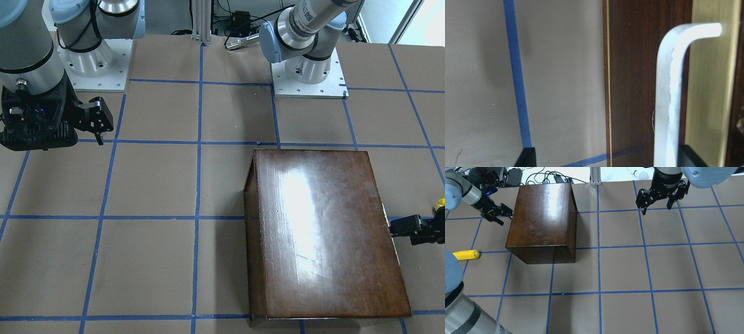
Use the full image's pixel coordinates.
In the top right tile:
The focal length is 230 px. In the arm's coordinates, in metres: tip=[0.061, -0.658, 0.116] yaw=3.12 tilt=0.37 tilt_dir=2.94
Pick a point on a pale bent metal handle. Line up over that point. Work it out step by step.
Pale bent metal handle: at (669, 97)
Spot straight below the gripper: (560, 101)
Gap right in the picture: about 0.025 m
Gap up in the picture: about 0.045 m
Picture right, in the arm's axes = (cos(yaw), sin(yaw)) = (cos(3.12), sin(3.12)) = (-1.000, 0.022)
Picture up, in the arm's axes = (-sin(yaw), cos(yaw)) = (-0.022, -1.000)
Move = gap right * picture right + gap up * picture up = 0.025 * (-1.000, 0.022) + 0.045 * (-0.022, -1.000) = (-0.026, -0.044) m
Goal = tip + move = (0.061, -0.658) + (-0.026, -0.044) = (0.035, -0.702) m
Length of the move = sqrt((-0.026)^2 + (-0.044)^2) = 0.051 m
Lined up before the move (within 0.02 m)? 0.051 >= 0.02, so no
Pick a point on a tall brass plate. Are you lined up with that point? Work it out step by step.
Tall brass plate: at (714, 73)
Spot straight below the gripper: (560, 101)
Gap right in the picture: about 0.049 m
Gap up in the picture: about 0.059 m
Picture right, in the arm's axes = (cos(yaw), sin(yaw)) = (cos(3.12), sin(3.12)) = (-1.000, 0.022)
Picture up, in the arm's axes = (-sin(yaw), cos(yaw)) = (-0.022, -1.000)
Move = gap right * picture right + gap up * picture up = 0.049 * (-1.000, 0.022) + 0.059 * (-0.022, -1.000) = (-0.050, -0.058) m
Goal = tip + move = (0.061, -0.658) + (-0.050, -0.058) = (0.011, -0.716) m
Length of the move = sqrt((-0.050)^2 + (-0.058)^2) = 0.077 m
Lined up (within 0.02 m)? 0.077 >= 0.02, so no
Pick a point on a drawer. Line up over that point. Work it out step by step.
Drawer: at (634, 73)
Spot straight below the gripper: (560, 101)
Gap right in the picture: about 0.055 m
Gap up in the picture: about 0.042 m
Picture right, in the arm's axes = (cos(yaw), sin(yaw)) = (cos(3.12), sin(3.12)) = (-1.000, 0.022)
Picture up, in the arm's axes = (-sin(yaw), cos(yaw)) = (-0.022, -1.000)
Move = gap right * picture right + gap up * picture up = 0.055 * (-1.000, 0.022) + 0.042 * (-0.022, -1.000) = (-0.056, -0.041) m
Goal = tip + move = (0.061, -0.658) + (-0.056, -0.041) = (0.005, -0.699) m
Length of the move = sqrt((-0.056)^2 + (-0.041)^2) = 0.069 m
Lined up before the move (within 0.02 m)? 0.069 >= 0.02, so no
